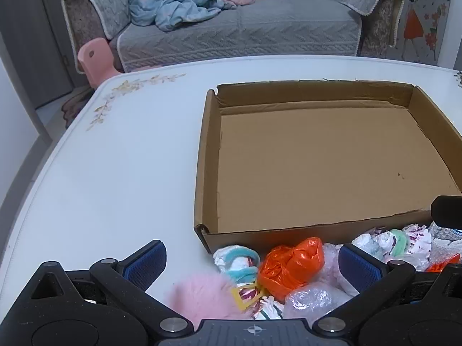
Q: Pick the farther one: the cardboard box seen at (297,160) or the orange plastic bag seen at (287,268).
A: cardboard box
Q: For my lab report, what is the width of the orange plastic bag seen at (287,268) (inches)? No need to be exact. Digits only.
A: 2
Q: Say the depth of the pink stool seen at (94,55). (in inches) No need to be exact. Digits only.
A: 35
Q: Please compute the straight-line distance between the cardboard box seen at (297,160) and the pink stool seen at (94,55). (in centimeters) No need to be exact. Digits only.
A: 105
